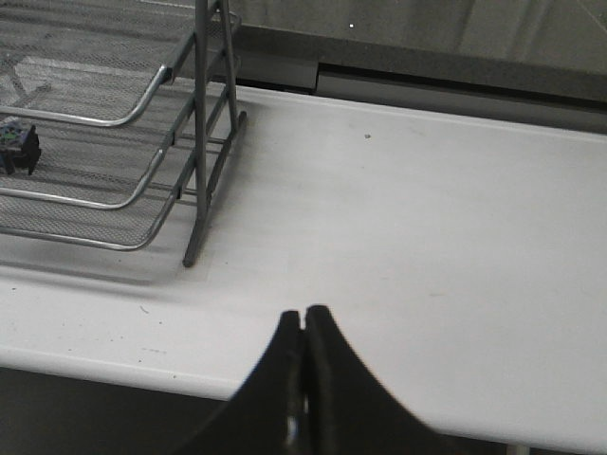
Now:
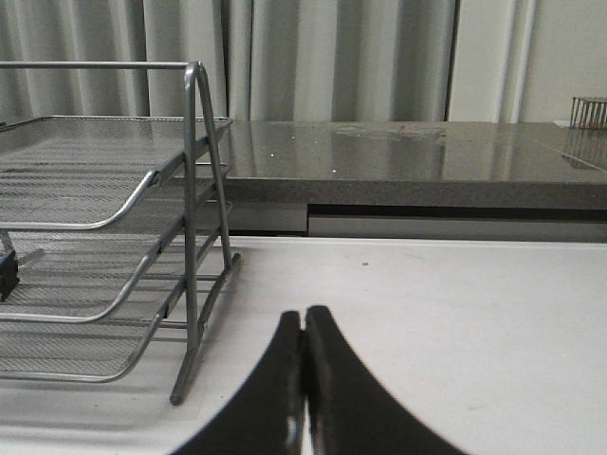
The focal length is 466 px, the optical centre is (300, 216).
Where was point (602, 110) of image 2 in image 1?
out of view
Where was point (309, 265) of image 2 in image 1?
[313, 132]
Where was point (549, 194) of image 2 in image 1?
[566, 81]
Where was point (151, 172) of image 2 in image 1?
[163, 68]
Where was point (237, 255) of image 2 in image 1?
[243, 114]
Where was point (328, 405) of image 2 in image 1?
on the gripper
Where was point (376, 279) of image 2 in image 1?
[375, 154]
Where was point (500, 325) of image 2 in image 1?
[478, 216]
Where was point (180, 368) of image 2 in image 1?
[191, 235]
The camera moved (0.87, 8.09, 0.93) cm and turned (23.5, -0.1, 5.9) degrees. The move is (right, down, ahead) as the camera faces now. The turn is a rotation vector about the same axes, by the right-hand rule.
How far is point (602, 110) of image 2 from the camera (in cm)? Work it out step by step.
In image 1: out of view, so can't triangulate
Depth by eye ≈ 110.1 cm
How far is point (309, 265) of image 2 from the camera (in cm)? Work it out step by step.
In image 1: (313, 132)
Lens distortion: small
Corrected for the turn = (313, 132) rotated by (-23.5, 0.1, -5.9) degrees = (315, 325)
Shift in y = 325 − 265 = 60 px
Pixels from centre = 325 − 216 = 109 px
Depth = (focal length × move down − pixels from centre × move ahead) / shift = (466 × 8.09 − 109 × 0.93) / 60 = (3769.94 − 101.37) / 60 = 3668.57 / 60 = 61.1 cm
